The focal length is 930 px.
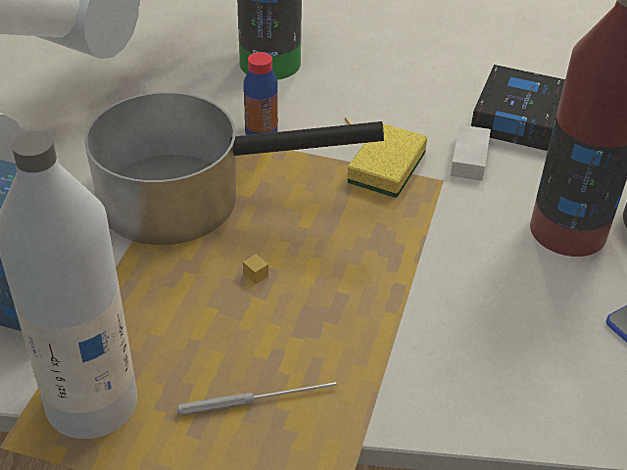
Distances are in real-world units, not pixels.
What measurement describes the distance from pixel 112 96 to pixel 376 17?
0.436m

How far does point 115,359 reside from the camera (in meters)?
0.813

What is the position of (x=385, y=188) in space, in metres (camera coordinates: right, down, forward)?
(0.087, -0.056, 1.118)

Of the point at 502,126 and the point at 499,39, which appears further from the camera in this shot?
the point at 499,39

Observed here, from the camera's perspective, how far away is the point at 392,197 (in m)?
1.122

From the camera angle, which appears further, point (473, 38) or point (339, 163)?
point (473, 38)

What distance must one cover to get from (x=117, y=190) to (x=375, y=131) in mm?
290

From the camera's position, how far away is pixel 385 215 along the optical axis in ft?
3.600

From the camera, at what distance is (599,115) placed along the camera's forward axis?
926 mm

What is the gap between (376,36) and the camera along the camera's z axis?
4.573ft

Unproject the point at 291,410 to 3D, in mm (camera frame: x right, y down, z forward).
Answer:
(-21, 168, 888)

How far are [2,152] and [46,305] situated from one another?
280mm

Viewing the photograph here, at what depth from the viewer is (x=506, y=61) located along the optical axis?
53.19 inches

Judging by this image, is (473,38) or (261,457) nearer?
(261,457)

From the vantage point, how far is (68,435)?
33.83 inches

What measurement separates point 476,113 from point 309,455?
0.543 meters

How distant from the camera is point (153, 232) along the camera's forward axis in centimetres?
103.8

